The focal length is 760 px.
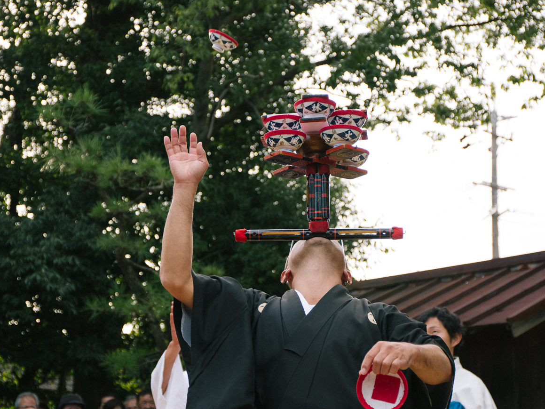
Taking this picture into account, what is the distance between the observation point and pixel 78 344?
473 inches

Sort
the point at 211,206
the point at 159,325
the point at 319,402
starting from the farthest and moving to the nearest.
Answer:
1. the point at 211,206
2. the point at 159,325
3. the point at 319,402

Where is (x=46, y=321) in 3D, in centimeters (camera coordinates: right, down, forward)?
(-363, 189, 1229)

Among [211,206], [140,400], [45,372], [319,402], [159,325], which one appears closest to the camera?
[319,402]

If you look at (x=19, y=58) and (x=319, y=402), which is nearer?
(x=319, y=402)

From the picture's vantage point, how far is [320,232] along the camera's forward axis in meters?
3.03

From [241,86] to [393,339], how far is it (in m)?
9.29

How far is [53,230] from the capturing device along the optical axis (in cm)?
1123

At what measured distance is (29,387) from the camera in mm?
15540

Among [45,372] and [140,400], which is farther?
[45,372]

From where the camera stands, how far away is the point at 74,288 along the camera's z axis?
35.7ft

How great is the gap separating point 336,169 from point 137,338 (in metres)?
10.0

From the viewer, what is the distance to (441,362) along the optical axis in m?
2.44

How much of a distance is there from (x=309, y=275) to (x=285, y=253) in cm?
887

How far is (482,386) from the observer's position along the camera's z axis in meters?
4.77

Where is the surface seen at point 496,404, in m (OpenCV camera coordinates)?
(2.06, 1.84, 6.95)

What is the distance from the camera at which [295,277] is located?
9.63 feet

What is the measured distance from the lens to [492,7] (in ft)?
38.6

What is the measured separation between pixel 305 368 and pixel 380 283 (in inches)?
261

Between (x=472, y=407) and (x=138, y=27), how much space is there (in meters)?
10.0

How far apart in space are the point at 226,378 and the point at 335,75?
919 centimetres

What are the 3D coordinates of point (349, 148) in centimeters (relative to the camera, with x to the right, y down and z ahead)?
(32, -23, 316)

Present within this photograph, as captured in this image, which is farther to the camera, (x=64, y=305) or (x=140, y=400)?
(x=64, y=305)
